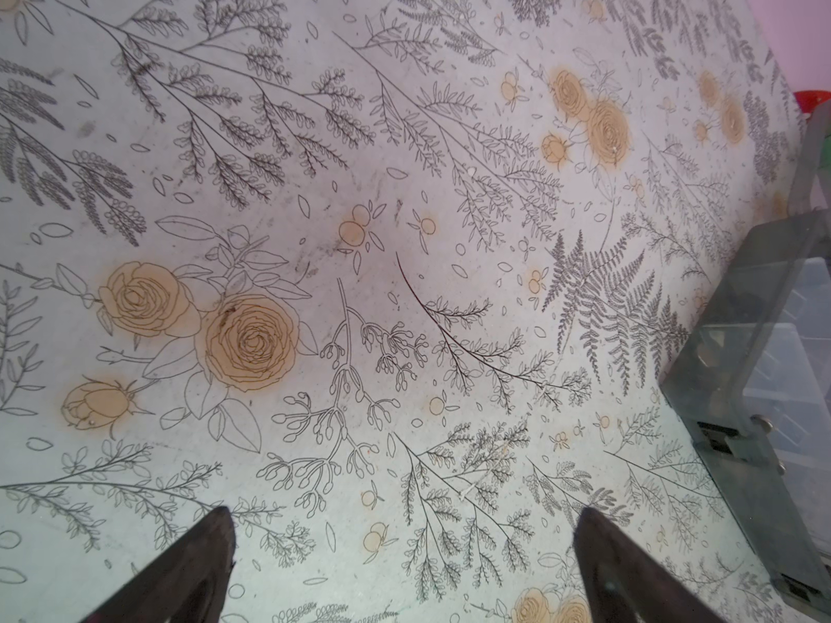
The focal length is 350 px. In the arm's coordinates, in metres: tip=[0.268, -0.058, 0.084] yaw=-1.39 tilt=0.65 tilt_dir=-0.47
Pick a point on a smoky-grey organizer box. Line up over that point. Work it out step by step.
Smoky-grey organizer box: at (779, 383)
Where the gripper would land: (333, 448)
Offset right in the image ≈ 0.322 m
Offset up in the image ≈ 0.017 m
Image right, in the arm's axes = (cos(yaw), sin(yaw)) = (cos(-1.39), sin(-1.39)) = (0.180, -0.984)
Image up, in the arm's axes = (-sin(yaw), cos(yaw)) = (0.984, 0.180)
Move = offset right × image right + offset up × image up = 0.322 × (0.180, -0.984) + 0.017 × (0.984, 0.180) = (0.075, -0.314) m
Target = tip + move = (0.268, -0.058) + (0.075, -0.314) = (0.343, -0.372) m
Distance to move = √(0.075² + (-0.314)²) = 0.323 m
Lined up before moving (within 0.02 m)? 0.323 ≥ 0.02, so no
